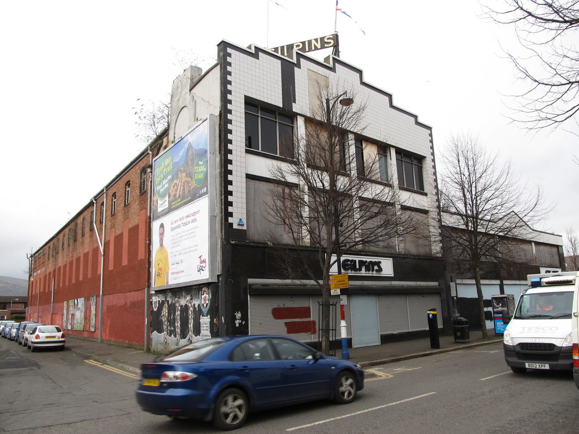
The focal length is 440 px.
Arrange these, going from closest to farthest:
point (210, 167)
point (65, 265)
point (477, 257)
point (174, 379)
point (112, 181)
point (174, 379)
point (210, 167)
point (477, 257)
point (112, 181)
point (65, 265)

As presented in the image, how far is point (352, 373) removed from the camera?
8.14 metres

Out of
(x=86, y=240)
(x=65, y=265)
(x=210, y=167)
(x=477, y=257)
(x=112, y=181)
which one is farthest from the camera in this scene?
(x=65, y=265)

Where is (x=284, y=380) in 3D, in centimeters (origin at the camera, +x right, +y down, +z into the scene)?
(-9, 264, 705)

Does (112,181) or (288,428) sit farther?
(112,181)

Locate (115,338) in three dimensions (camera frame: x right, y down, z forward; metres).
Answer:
(-10.23, 7.11, 25.66)

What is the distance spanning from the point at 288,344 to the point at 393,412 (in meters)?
2.02

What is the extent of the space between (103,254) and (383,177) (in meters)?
18.8

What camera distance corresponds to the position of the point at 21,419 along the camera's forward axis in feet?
26.0

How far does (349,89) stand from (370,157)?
433 centimetres

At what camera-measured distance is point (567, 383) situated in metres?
8.69

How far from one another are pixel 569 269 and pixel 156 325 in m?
48.2

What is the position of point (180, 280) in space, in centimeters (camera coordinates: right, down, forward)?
(-435, 253, 1741)

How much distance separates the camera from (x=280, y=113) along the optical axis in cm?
1875

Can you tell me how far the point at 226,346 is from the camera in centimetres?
691

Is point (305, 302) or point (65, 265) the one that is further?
point (65, 265)

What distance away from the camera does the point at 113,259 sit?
89.8 feet

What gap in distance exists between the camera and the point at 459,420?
6367mm

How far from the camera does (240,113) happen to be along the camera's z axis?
16.8m

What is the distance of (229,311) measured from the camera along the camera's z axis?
1480cm

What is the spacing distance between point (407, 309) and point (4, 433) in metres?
17.6

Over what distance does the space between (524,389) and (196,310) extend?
11.3 metres

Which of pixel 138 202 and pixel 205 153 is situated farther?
pixel 138 202
